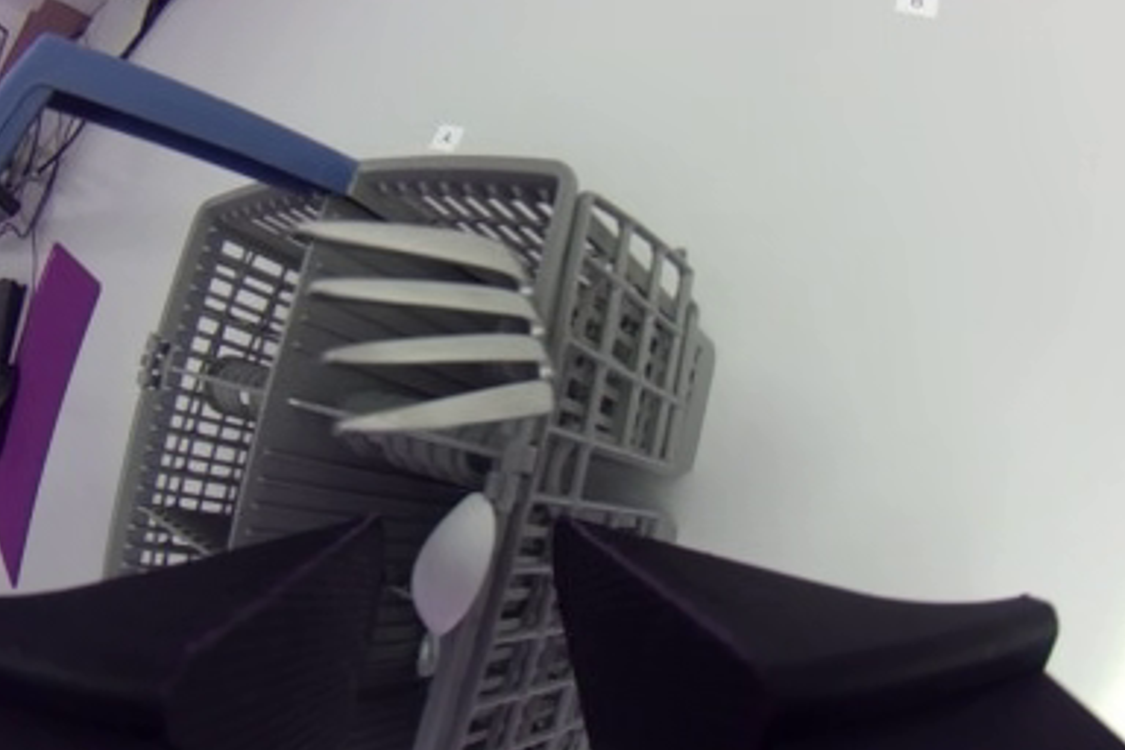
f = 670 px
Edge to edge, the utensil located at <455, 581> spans 1.3 cm.
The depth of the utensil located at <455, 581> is 11.7 cm.
